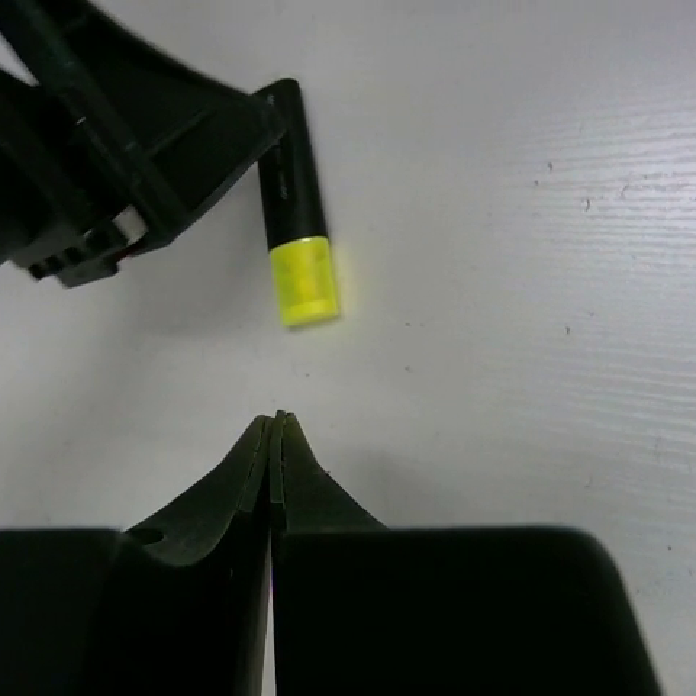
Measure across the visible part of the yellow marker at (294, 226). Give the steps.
Real size ≈ 10.4 cm
Edge pixels: (269, 85), (312, 322)
Size in pixels = sqrt((312 - 269)^2 + (322 - 85)^2) = 241 px
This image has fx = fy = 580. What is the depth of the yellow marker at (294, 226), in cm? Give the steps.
Depth = focal length * real size / size in pixels = 580 * 10.4 / 241 = 25.0 cm
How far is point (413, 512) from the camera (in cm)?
22.6
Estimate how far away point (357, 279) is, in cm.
23.7
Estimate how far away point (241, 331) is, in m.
0.265
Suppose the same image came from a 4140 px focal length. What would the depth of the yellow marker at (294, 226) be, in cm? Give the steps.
Depth = focal length * real size / size in pixels = 4140 * 10.4 / 241 = 178.7 cm
